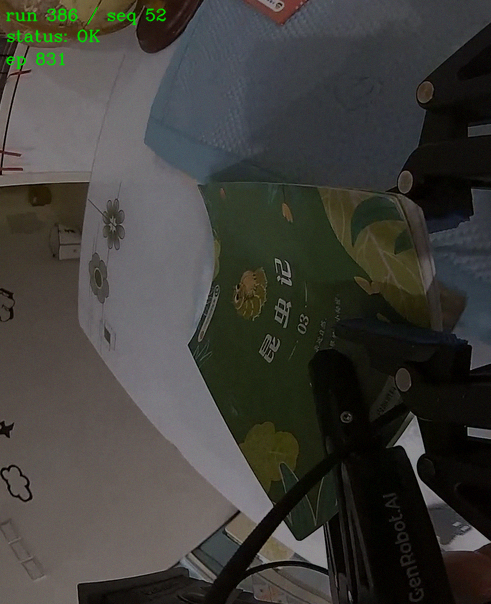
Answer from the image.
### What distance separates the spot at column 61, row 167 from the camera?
15.7 inches

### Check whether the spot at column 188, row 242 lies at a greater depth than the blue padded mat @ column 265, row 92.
yes

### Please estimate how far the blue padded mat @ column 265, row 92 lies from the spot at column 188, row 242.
6.8 inches

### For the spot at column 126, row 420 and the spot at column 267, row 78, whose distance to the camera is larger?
the spot at column 126, row 420

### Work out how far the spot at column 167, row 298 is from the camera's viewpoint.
14.3 inches

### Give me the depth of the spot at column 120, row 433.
46.8 inches

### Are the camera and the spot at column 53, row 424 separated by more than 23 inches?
yes

